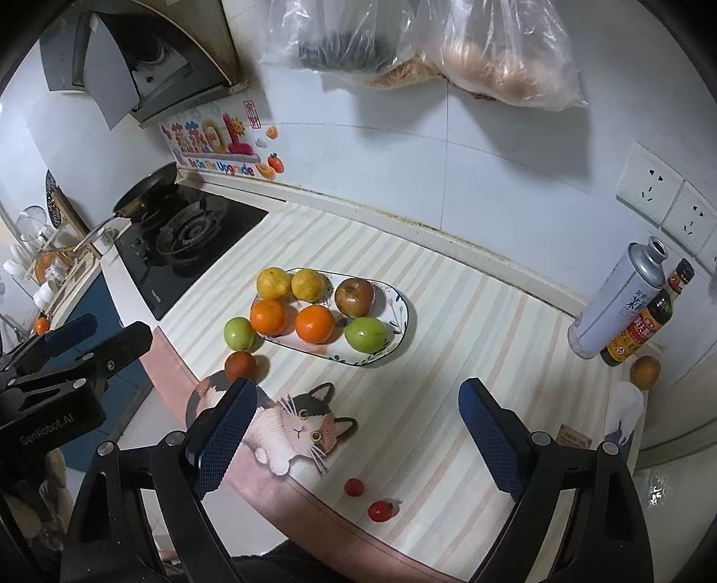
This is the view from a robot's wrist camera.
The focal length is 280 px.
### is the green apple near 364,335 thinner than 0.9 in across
No.

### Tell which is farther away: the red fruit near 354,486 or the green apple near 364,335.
My answer is the green apple.

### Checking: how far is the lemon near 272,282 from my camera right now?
It's roughly 17.6 in from the lens.

